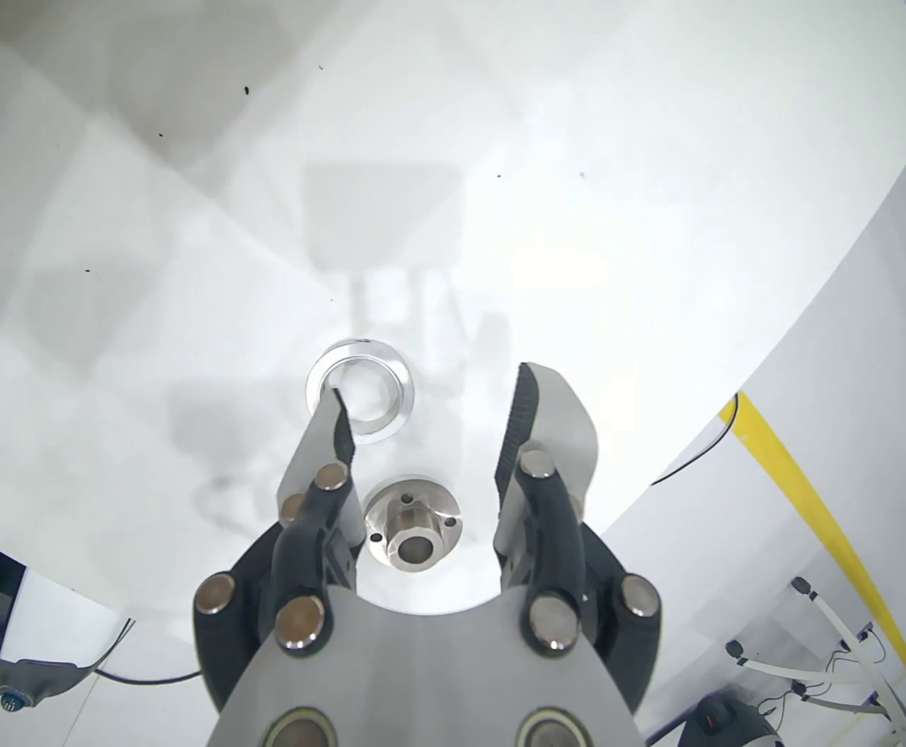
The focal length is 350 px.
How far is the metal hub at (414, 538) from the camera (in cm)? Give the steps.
Real size ≈ 4.6 cm
Endpoints: (409, 479), (418, 572)
Apparent size = √((418 - 409)² + (572 - 479)²) = 93 px
Depth = focal length × real size / apparent size = 350 × 4.6 / 93 = 17.3 cm
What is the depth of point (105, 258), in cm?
13.6
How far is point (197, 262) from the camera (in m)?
0.141
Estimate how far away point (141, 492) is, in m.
0.166
